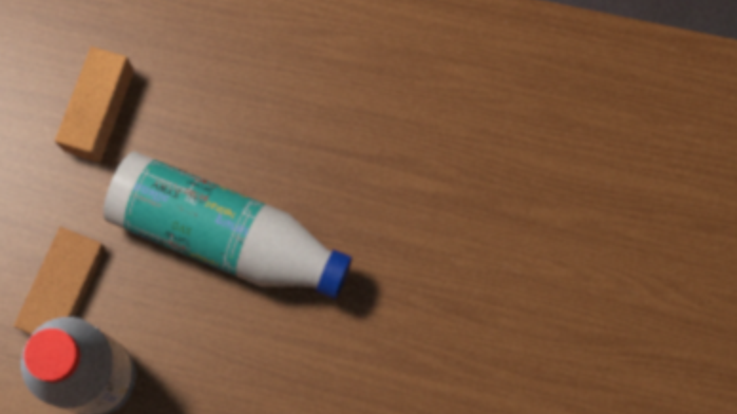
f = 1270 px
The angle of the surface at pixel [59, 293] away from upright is 90 deg.
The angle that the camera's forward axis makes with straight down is 14 deg.
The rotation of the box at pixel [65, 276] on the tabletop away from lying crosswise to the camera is 68 deg.
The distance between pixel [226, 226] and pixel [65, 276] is 122 millimetres.
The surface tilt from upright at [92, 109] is 90 deg.
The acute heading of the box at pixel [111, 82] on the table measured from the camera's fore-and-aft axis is 20 deg.
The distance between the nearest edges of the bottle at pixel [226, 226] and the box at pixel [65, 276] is 15 millimetres.
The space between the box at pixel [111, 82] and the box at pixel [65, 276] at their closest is 52 millimetres.
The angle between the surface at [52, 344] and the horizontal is 0 deg.
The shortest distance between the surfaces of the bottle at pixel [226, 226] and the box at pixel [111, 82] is 29 millimetres.
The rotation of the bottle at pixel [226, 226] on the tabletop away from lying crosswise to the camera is 23 deg.
